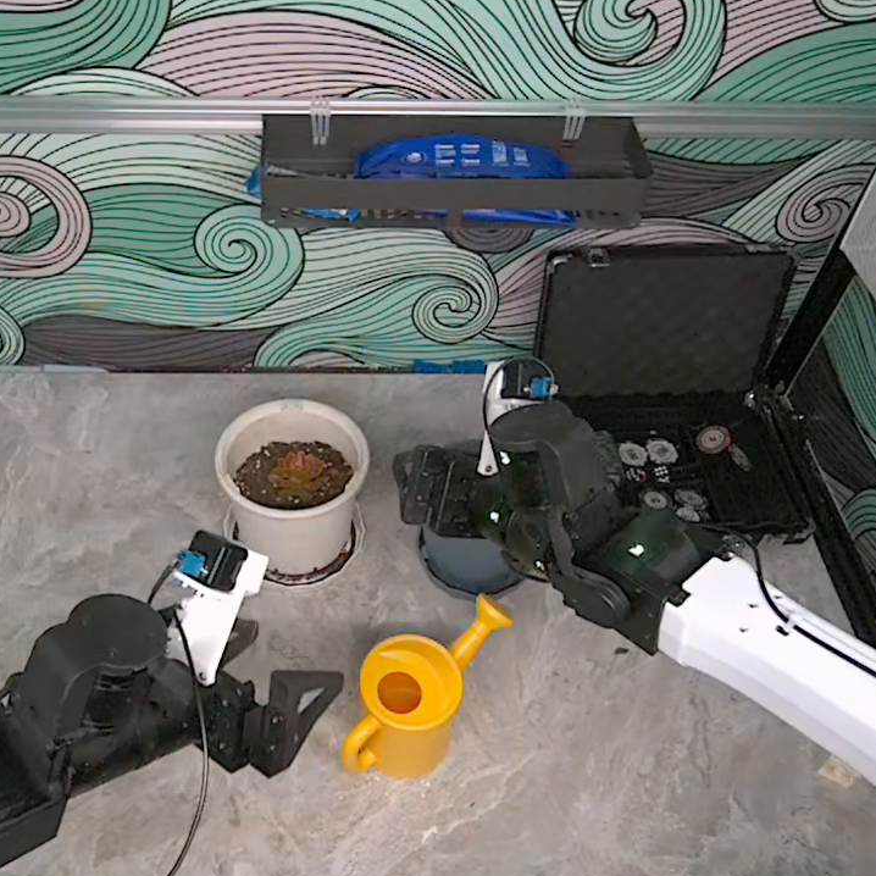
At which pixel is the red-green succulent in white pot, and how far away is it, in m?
(283, 473), 0.979 m
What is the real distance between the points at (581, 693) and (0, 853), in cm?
64.3
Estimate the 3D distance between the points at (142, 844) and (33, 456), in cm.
51.4
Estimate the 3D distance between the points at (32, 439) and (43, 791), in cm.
73.4
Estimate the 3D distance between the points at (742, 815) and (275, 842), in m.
0.450
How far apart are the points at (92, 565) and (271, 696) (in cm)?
51.2
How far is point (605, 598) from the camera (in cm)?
55.7
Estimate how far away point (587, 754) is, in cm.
89.2
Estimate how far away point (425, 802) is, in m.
0.862
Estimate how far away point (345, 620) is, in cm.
98.6
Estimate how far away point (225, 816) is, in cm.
85.3
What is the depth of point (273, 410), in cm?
101.1
